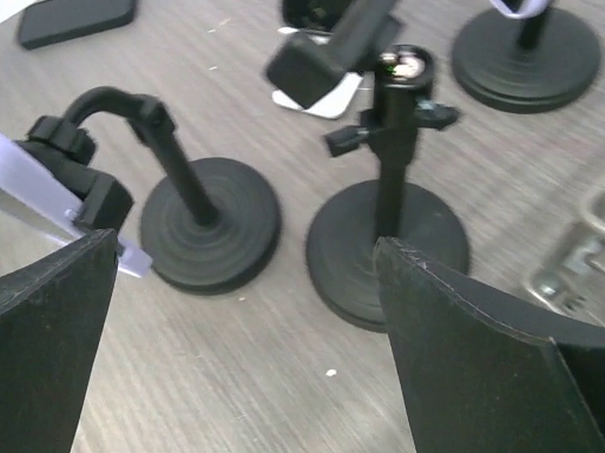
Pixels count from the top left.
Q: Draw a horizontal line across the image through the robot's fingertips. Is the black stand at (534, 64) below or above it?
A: above
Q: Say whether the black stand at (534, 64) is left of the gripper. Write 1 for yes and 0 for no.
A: 0
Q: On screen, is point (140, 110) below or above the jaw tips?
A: above
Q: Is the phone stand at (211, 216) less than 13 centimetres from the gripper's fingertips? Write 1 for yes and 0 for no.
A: 0
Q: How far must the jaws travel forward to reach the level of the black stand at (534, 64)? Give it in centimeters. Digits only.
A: 23
